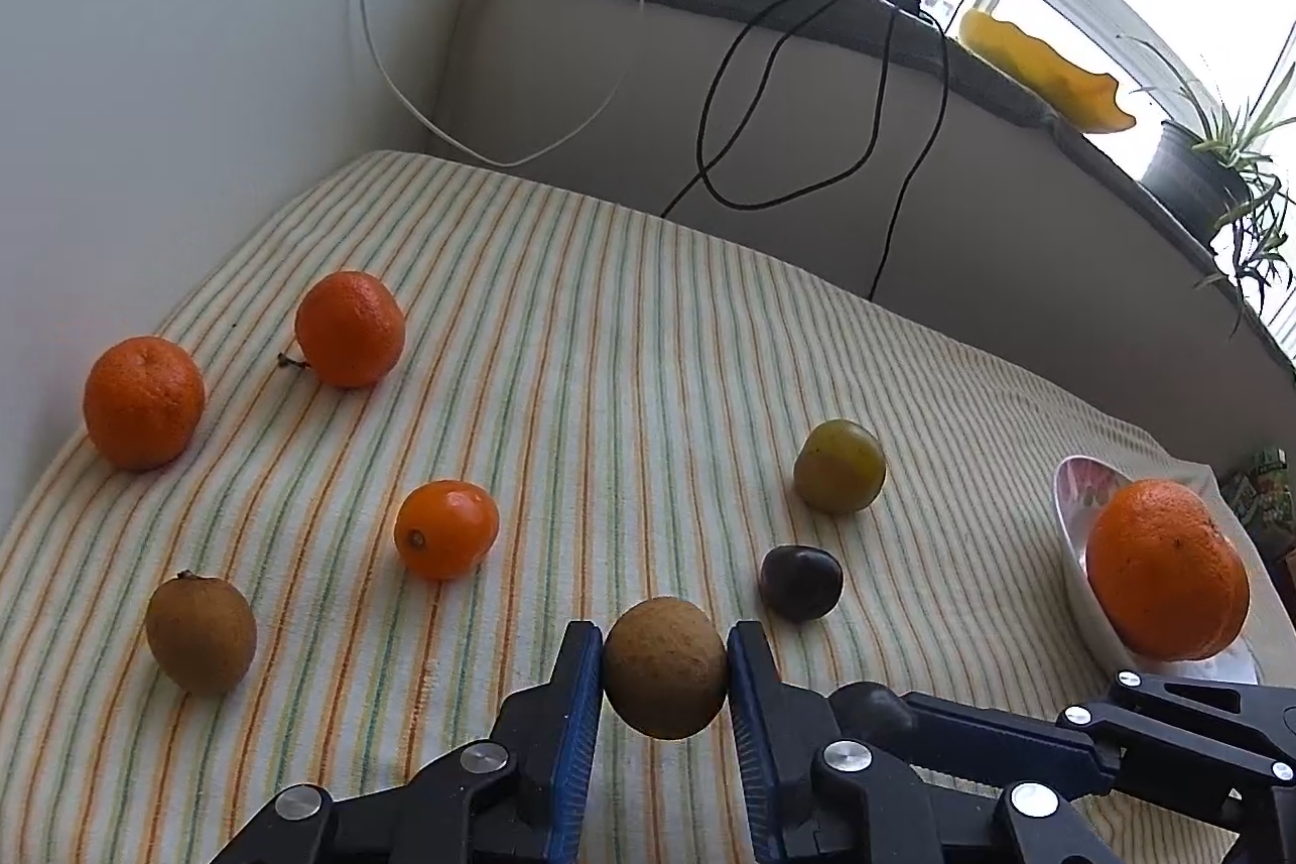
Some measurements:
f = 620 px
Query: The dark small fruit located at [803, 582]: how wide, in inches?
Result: 1.0
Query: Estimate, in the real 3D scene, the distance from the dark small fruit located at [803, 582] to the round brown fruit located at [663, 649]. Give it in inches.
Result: 2.9
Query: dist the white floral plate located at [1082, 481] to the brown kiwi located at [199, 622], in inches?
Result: 14.1
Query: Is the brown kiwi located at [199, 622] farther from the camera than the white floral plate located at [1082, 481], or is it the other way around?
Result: white floral plate
